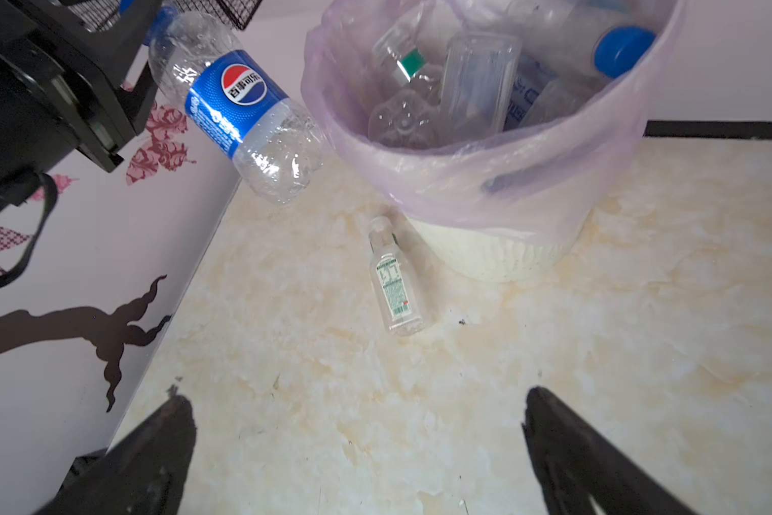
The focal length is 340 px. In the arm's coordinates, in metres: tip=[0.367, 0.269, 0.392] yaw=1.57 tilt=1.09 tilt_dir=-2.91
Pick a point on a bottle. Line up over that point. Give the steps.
Bottle: at (211, 80)
Going straight down, the gripper lands at: (491, 439)
Error right in the picture: about -0.090 m
Error up in the picture: about 0.168 m
Picture right, in the arm's axes = (cos(yaw), sin(yaw)) = (cos(1.57), sin(1.57)) = (0.001, 1.000)
Picture up, in the arm's axes = (-sin(yaw), cos(yaw)) = (-1.000, 0.001)
Move = error right * picture right + error up * picture up = -0.090 * (0.001, 1.000) + 0.168 * (-1.000, 0.001) = (-0.168, -0.090) m
New position = tip + move = (0.367, 0.269) + (-0.168, -0.090) = (0.199, 0.179) m
Length of the move = sqrt((-0.168)^2 + (-0.090)^2) = 0.191 m
Already lined up (within 0.02 m)? 0.191 >= 0.02, so no
